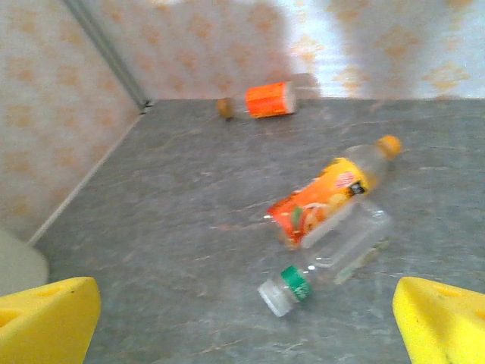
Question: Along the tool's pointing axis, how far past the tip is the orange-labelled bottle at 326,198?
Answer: Roughly 24.5 cm.

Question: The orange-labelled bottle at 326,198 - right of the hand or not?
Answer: Yes.

